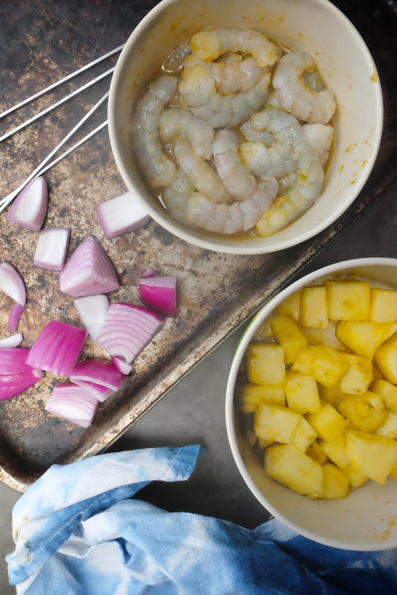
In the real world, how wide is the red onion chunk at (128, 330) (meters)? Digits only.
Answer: 0.034
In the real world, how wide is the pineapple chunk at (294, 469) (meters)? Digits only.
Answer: 0.021
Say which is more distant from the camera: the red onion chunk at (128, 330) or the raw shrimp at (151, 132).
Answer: red onion chunk
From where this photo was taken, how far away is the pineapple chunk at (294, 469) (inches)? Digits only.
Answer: 13.5
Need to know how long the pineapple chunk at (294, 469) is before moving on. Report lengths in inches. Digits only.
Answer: 1.5
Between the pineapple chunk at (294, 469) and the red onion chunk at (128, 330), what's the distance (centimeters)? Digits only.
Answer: 12.6
